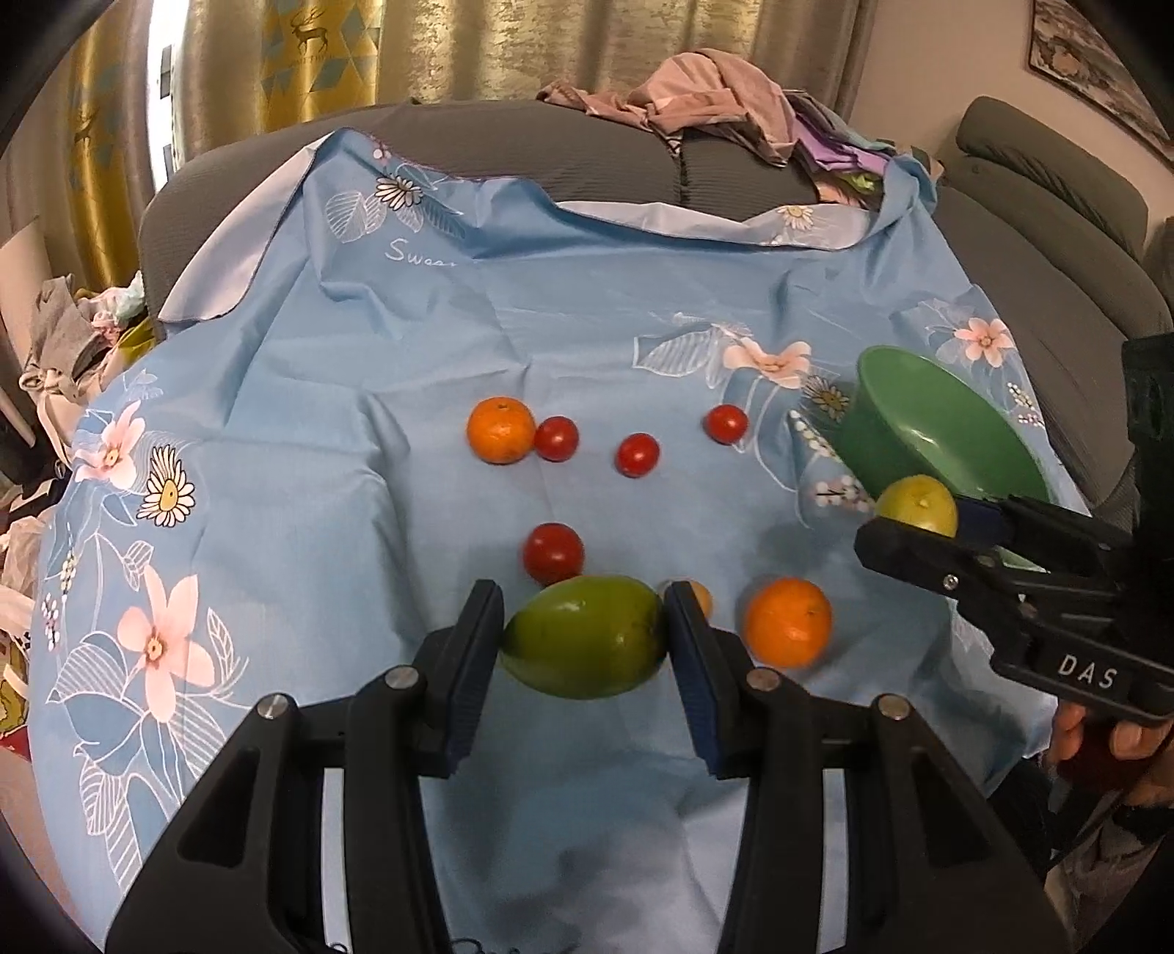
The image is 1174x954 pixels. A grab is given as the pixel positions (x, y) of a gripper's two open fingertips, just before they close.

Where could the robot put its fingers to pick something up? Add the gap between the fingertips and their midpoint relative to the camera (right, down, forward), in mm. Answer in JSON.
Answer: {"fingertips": [[693, 406], [756, 452]], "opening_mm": 57, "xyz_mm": [97, -36, 309]}

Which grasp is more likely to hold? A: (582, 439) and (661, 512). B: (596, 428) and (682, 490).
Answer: B

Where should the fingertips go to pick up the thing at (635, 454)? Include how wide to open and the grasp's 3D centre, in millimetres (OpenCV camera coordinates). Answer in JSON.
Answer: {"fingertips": [[601, 446], [672, 473]], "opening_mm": 47, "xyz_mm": [30, -13, 278]}

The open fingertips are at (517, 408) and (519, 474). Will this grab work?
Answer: Yes

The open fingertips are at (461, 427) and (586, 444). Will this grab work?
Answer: Yes

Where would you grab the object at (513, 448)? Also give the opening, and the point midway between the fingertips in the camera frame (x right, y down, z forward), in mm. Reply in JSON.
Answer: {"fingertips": [[451, 440], [591, 432]], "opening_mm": 88, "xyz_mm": [-41, -28, 274]}

